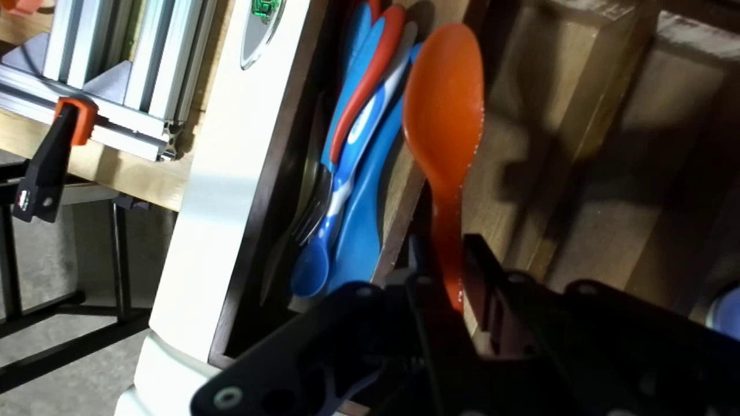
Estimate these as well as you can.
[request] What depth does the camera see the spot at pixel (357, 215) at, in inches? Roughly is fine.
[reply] Roughly 9 in.
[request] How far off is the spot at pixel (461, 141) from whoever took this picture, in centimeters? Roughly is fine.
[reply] Roughly 15 cm.
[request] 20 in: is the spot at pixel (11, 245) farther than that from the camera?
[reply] Yes.
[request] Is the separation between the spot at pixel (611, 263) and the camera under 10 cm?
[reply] No.
